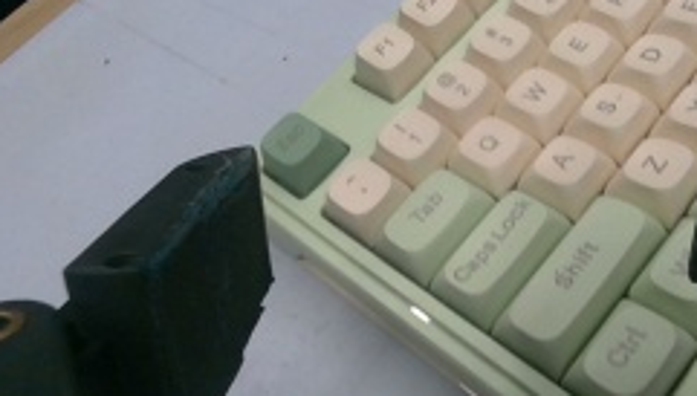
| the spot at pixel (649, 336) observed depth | 11.2 cm |
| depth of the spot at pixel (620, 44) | 15.8 cm |
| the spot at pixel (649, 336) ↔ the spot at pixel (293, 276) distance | 11.2 cm |
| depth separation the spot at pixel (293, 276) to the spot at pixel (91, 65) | 12.9 cm |
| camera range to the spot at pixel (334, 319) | 18.2 cm |
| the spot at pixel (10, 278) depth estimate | 25.4 cm |
